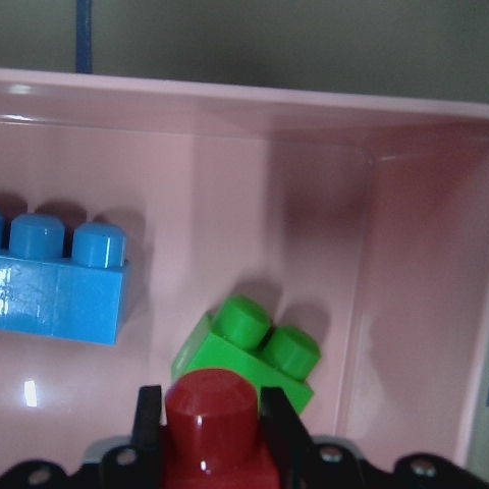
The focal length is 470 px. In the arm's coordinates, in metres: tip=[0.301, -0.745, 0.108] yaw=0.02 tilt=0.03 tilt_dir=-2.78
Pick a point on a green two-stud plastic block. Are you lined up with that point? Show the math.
Green two-stud plastic block: pixel (237, 340)
Where the gripper would land: (212, 416)
Offset right in the image ≈ 0.015 m
Offset up in the image ≈ 0.002 m
Image right, in the arm's axes = (cos(yaw), sin(yaw)) = (cos(0.02), sin(0.02)) = (1.000, 0.020)
Image up, in the arm's axes = (-sin(yaw), cos(yaw)) = (-0.020, 1.000)
Move = offset right * image right + offset up * image up = 0.015 * (1.000, 0.020) + 0.002 * (-0.020, 1.000) = (0.015, 0.002) m
Target = tip + move = (0.301, -0.745) + (0.015, 0.002) = (0.316, -0.743) m
Length of the move = sqrt(0.015^2 + 0.002^2) = 0.015 m
Lined up (within 0.02 m)? 0.015 < 0.02, so yes
